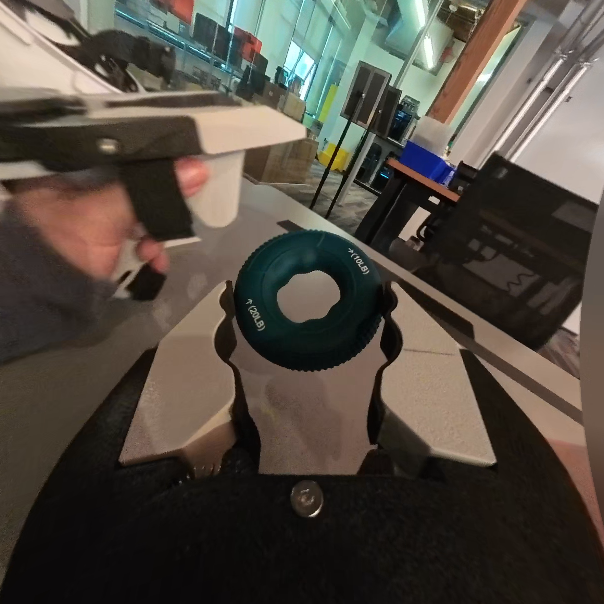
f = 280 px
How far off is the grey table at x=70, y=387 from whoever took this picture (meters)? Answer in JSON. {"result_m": 0.156}
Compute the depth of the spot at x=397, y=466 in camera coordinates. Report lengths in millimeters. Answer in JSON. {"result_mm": 69}
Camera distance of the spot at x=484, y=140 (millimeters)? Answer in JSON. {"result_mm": 3461}
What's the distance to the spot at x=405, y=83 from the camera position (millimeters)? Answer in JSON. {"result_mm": 4531}
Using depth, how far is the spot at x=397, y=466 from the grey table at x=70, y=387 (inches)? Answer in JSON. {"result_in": 6.9}
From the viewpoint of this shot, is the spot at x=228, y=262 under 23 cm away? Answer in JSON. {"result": false}
